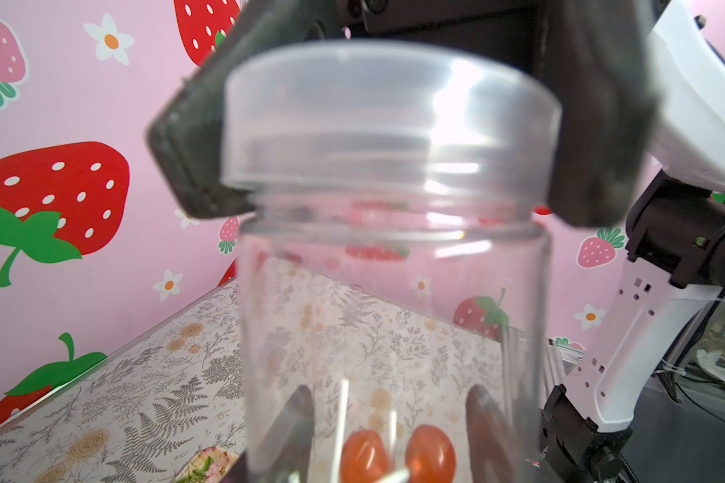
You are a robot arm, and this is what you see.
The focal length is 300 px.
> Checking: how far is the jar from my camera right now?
73 millimeters.
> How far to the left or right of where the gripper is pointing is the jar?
7 millimeters left.
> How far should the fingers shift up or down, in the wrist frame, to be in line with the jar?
21 millimeters up.
